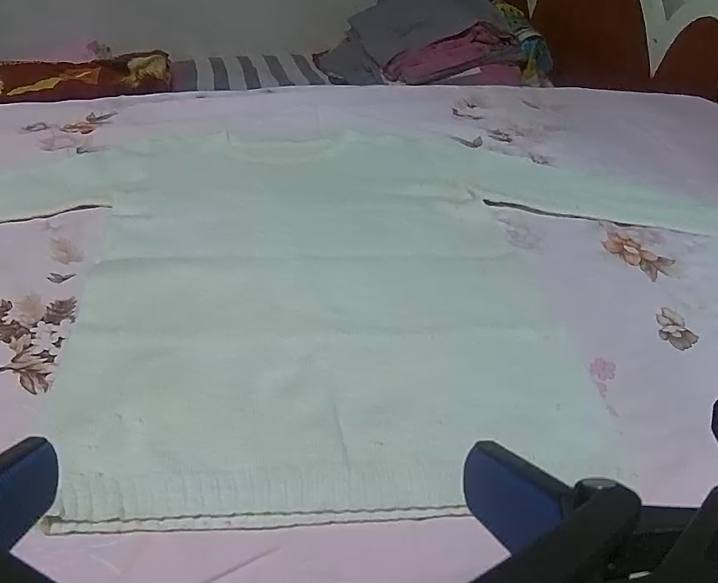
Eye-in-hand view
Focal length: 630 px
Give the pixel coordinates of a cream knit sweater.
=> (304, 315)
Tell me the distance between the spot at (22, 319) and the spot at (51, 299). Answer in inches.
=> 1.2 inches.
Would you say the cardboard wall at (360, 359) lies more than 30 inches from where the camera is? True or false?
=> I can't tell, because I don't see any cardboard wall.
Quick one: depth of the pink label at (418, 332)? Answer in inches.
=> I can't see the pink label here.
